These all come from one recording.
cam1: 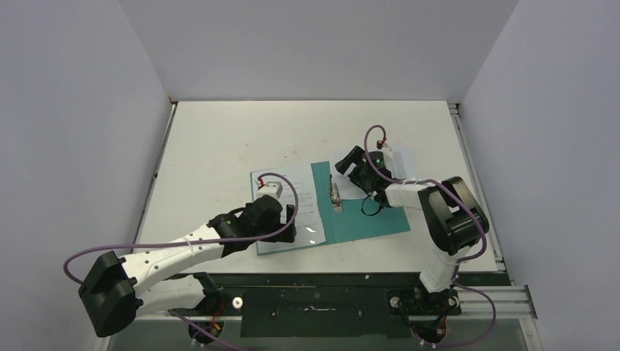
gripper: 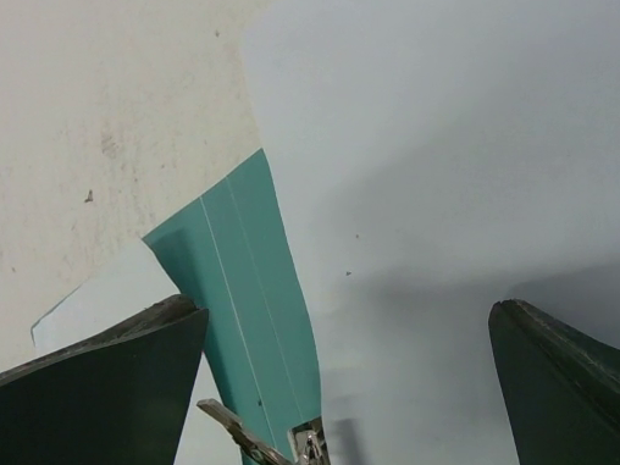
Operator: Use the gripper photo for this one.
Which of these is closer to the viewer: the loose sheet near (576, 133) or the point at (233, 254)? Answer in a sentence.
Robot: Measured from the camera, the closer of the loose sheet near (576, 133) and the point at (233, 254) is the loose sheet near (576, 133).
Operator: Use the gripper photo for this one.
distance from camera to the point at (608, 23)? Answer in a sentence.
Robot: From the lens, the point at (608, 23) is about 12.4 cm away.
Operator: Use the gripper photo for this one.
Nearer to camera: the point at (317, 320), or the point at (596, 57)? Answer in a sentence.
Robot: The nearer to the camera, of the point at (317, 320) and the point at (596, 57), is the point at (596, 57).
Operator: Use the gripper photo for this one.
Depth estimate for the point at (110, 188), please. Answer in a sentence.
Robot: Seen from the camera, the point at (110, 188) lies at a depth of 30.3 cm.
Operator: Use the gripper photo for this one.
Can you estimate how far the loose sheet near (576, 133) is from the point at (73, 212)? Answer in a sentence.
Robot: A straight line from the point at (73, 212) to the loose sheet near (576, 133) would be 29.6 cm long.
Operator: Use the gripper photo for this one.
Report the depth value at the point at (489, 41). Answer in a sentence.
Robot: Measured from the camera, the point at (489, 41) is 14.6 cm away.
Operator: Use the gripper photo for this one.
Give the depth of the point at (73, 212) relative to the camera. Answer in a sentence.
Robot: The distance from the camera to the point at (73, 212) is 33.7 cm.
